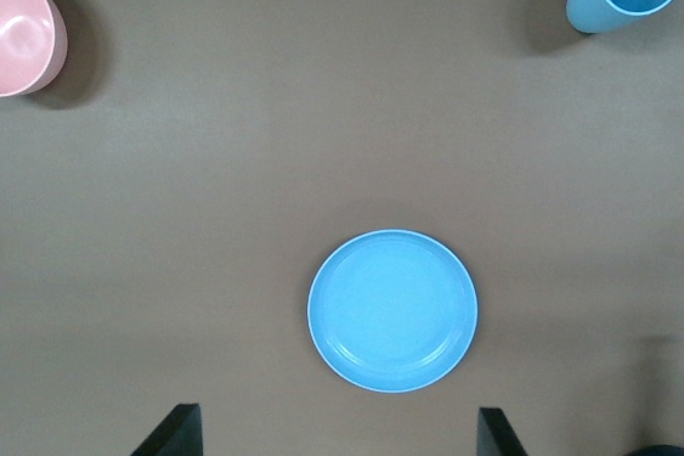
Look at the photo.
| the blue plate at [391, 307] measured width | 200 millimetres |
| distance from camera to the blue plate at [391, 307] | 566 millimetres |
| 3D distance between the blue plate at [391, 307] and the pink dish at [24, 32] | 515 millimetres |
